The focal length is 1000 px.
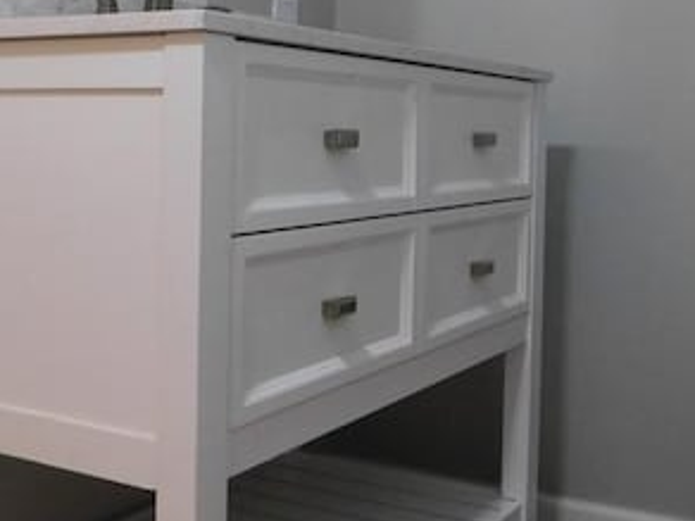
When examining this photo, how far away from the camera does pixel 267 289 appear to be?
3.47 feet

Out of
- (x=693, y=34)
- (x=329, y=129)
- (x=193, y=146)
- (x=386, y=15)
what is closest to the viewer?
(x=193, y=146)

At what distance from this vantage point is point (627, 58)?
175cm

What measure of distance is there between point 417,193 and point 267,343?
33cm

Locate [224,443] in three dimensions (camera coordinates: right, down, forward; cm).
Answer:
(-12, 17, 101)

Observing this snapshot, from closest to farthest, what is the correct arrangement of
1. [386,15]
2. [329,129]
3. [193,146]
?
[193,146], [329,129], [386,15]

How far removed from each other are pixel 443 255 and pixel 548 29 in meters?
0.65

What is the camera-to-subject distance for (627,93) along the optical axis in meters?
1.76

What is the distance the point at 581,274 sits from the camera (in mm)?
1856

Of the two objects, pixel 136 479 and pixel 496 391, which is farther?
pixel 496 391

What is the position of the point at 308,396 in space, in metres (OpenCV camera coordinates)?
(-0.04, 0.15, 1.13)

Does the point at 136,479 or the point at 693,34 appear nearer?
the point at 136,479

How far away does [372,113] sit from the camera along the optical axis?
1195mm

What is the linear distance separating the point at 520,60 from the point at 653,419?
0.71m

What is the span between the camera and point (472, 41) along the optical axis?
1906 mm

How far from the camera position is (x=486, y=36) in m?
1.89

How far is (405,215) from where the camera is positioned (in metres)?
1.28

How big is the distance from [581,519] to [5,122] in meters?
1.30

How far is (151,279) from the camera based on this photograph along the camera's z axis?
998 millimetres

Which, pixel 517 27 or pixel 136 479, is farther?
pixel 517 27

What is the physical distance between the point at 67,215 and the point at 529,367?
883 millimetres

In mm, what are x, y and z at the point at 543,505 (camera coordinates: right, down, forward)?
(377, 464, 1937)

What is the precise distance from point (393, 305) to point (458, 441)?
31.1 inches
